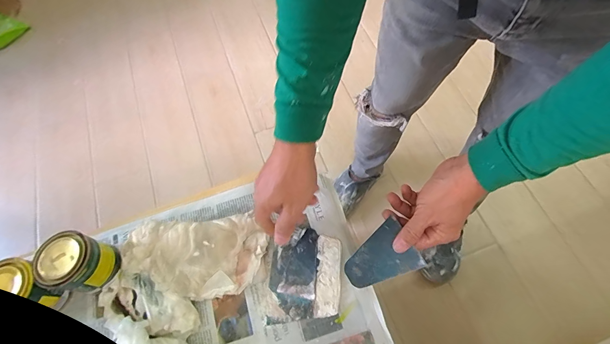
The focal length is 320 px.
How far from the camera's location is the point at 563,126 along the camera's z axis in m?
0.302

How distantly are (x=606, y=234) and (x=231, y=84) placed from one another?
4.772 ft

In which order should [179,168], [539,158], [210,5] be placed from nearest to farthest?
[539,158], [179,168], [210,5]

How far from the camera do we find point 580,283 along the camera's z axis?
3.129 feet

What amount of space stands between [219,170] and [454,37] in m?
0.868

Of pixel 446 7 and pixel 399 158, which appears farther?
pixel 399 158

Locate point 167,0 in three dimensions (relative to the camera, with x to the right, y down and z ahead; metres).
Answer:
(-0.672, -0.837, 1.548)

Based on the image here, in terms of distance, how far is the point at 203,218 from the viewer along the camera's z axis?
1.659 feet

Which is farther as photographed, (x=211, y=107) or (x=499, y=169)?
(x=211, y=107)

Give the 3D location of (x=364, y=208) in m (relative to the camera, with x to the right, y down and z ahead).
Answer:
(0.202, 0.123, 1.068)

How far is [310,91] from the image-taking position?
33.6 centimetres

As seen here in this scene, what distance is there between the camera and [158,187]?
1.159 m

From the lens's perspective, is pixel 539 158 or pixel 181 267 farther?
pixel 181 267

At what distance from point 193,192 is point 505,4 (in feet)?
3.427

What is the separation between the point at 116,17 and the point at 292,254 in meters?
1.587

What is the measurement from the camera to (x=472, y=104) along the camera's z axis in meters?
1.104

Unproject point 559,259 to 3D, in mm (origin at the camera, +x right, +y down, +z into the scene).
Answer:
(807, 275, 1004)

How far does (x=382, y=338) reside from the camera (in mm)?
420

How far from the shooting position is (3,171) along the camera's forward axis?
118.4cm

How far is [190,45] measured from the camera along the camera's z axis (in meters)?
1.418

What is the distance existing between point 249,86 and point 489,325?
1.146 meters

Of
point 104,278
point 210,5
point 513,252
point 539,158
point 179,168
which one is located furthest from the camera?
point 210,5

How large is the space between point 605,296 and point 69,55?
218.7 centimetres
